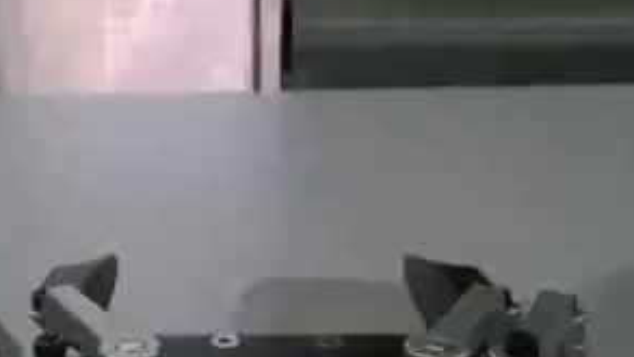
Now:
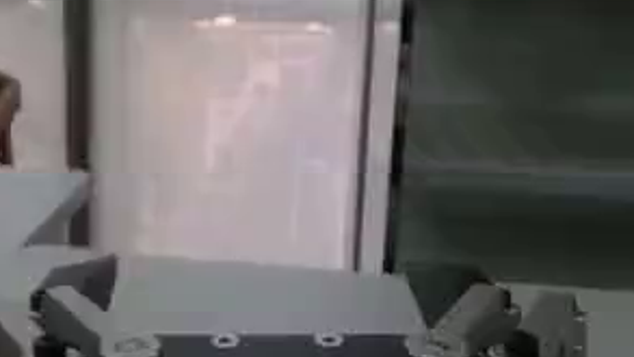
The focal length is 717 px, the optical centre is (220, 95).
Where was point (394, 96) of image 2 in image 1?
out of view
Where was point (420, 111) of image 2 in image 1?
out of view
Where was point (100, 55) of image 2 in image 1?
out of view
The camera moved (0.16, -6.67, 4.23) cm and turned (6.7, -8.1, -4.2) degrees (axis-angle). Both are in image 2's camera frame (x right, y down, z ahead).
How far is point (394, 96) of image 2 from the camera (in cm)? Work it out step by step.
Same point in image 1: out of view, so can't triangulate
Depth by eye ≈ 96.7 cm
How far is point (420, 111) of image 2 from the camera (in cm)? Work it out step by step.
Same point in image 1: out of view, so can't triangulate
Depth by eye ≈ 137.6 cm
